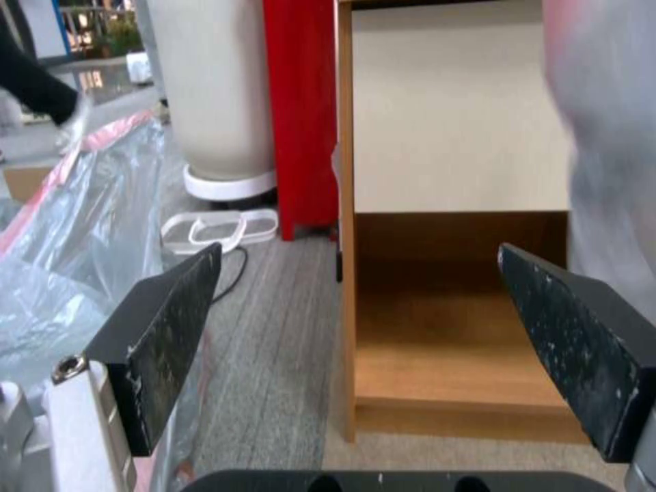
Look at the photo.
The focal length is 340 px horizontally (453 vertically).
whats closer to the camera the spot at pixel x=548, y=343 or the white plant pot @ x=212, y=89
=> the spot at pixel x=548, y=343
Which of the red bin @ x=300, y=109 and the spot at pixel x=180, y=203 is at the front, depth-wise?
=> the red bin @ x=300, y=109
Depth to the spot at pixel x=363, y=309, please. Report lengths in cm.
=> about 59.3 centimetres
